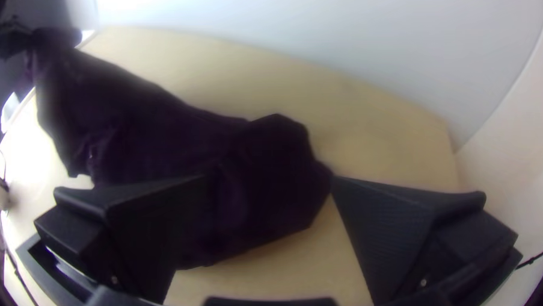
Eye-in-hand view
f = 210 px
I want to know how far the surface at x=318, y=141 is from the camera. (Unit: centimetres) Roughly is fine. 33 cm
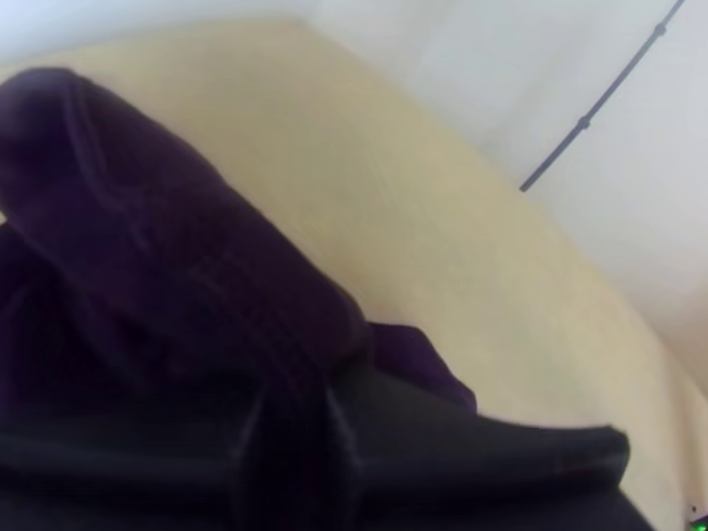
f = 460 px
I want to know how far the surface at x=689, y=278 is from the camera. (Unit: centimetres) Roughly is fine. 97 cm
